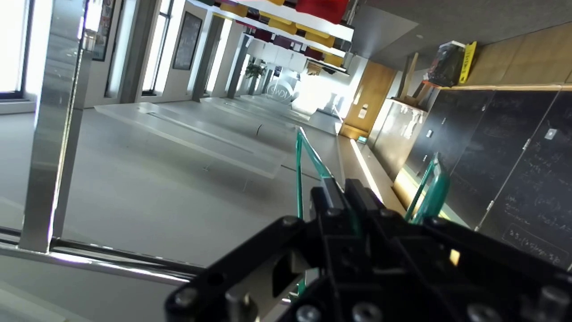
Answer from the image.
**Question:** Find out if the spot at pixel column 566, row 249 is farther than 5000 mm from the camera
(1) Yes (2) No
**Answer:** 2

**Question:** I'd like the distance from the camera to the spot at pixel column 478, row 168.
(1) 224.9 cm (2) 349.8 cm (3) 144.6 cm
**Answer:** 2

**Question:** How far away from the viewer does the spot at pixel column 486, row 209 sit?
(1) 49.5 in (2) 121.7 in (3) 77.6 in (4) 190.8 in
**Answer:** 2

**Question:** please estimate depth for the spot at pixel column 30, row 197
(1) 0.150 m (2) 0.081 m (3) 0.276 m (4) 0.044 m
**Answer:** 3

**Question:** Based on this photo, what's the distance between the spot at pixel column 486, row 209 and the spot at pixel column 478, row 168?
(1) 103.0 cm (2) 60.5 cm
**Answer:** 2

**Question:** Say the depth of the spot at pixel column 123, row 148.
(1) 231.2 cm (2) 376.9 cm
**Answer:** 2

